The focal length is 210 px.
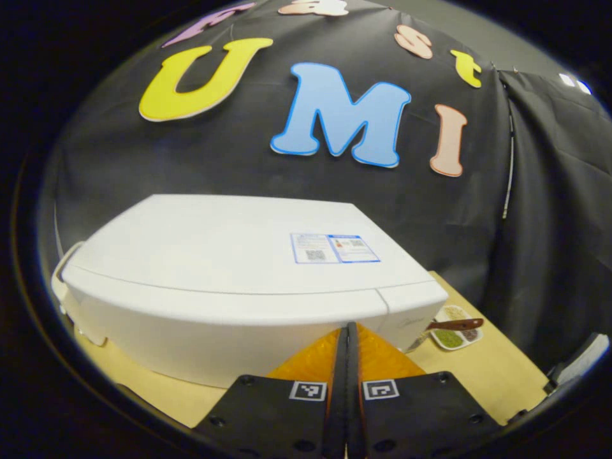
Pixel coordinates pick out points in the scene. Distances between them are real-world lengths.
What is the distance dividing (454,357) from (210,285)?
1.667 feet

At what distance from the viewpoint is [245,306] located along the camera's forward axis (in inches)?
5.13

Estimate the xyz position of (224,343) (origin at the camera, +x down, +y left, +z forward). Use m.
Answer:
(0.100, 0.070, 0.130)

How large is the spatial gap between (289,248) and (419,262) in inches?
23.10

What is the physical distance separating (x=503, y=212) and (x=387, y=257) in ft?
2.640

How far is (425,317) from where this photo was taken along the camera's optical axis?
0.518ft

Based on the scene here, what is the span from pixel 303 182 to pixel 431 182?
0.407 m

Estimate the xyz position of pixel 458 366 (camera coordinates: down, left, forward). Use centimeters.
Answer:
(35.1, -31.1, 25.1)

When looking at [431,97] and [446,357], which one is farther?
[431,97]

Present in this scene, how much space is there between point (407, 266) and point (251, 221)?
0.662 ft

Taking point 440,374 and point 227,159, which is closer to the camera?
point 440,374

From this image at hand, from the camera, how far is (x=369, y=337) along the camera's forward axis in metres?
0.111

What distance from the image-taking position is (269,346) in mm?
136

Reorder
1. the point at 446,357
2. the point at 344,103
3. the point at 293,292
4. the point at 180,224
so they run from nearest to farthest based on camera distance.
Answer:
the point at 293,292, the point at 180,224, the point at 446,357, the point at 344,103

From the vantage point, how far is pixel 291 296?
5.73 inches

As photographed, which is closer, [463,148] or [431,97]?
[431,97]

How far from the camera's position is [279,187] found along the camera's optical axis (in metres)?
0.479

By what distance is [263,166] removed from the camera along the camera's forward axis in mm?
454

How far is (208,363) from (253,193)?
0.408 metres

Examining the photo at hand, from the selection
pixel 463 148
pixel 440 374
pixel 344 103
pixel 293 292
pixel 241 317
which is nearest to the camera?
pixel 440 374

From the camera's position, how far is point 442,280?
0.576m

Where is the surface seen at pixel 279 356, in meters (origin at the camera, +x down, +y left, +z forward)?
(0.124, 0.029, 0.145)

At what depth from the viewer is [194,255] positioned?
17.5 cm
